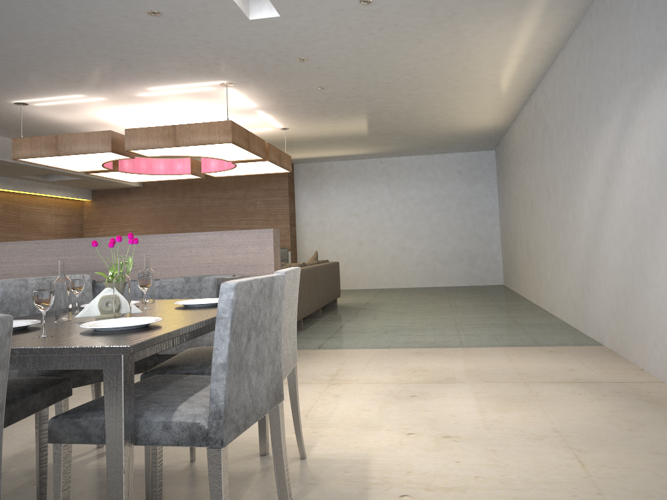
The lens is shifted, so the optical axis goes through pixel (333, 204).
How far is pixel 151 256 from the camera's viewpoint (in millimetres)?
4999

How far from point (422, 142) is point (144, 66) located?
18.1 feet

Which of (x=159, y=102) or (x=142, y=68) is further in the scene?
(x=159, y=102)

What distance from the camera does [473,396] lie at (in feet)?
10.1

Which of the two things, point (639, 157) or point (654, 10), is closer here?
point (654, 10)

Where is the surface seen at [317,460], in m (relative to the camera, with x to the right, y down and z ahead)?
(-0.06, 1.00, 2.26)

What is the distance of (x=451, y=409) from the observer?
286cm

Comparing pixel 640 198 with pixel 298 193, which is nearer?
pixel 640 198

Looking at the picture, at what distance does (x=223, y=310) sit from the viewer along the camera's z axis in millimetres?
1367

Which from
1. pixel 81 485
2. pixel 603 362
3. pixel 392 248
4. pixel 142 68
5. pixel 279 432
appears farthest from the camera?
pixel 392 248

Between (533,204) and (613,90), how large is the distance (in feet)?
11.1

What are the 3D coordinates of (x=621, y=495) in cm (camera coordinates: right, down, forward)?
(92, 93, 184)

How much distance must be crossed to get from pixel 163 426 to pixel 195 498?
768 millimetres

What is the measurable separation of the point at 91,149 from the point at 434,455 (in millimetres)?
4905

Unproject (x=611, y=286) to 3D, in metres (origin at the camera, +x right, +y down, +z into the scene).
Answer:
(1.97, 0.58, 4.08)

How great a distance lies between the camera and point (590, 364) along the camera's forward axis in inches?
146

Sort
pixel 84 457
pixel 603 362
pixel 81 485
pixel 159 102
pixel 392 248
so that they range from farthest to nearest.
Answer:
1. pixel 392 248
2. pixel 159 102
3. pixel 603 362
4. pixel 84 457
5. pixel 81 485

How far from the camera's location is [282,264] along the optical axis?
237 inches

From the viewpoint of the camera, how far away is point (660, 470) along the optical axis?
2024 mm

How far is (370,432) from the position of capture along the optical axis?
101 inches

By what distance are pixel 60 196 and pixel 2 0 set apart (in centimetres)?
760

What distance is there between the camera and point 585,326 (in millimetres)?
4857

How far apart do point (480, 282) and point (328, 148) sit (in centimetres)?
379
